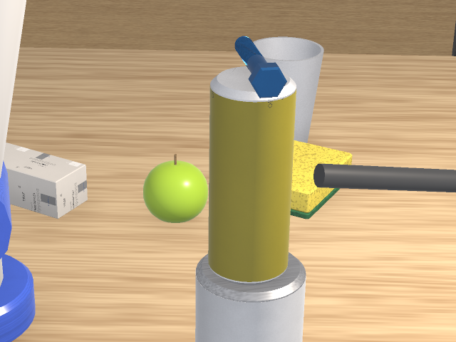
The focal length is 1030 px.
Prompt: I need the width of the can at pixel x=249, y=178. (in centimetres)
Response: 5.2 centimeters

